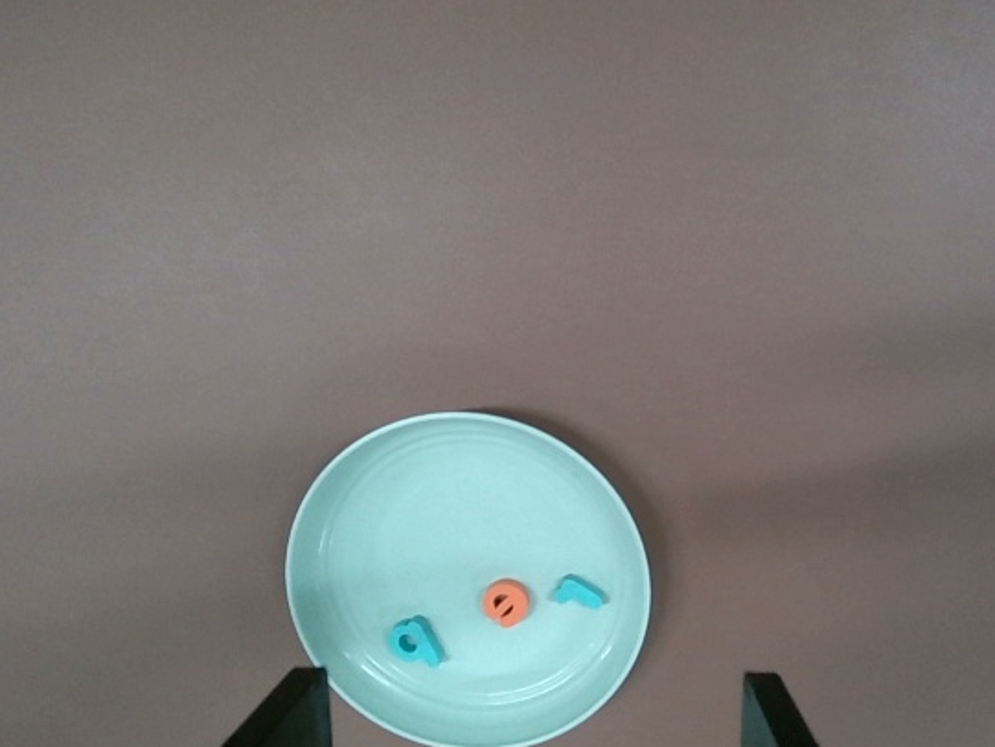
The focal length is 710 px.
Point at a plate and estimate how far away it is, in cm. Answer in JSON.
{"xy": [444, 505], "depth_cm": 39.3}
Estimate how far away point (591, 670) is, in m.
0.401
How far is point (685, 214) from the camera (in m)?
0.354
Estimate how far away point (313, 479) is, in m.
0.398
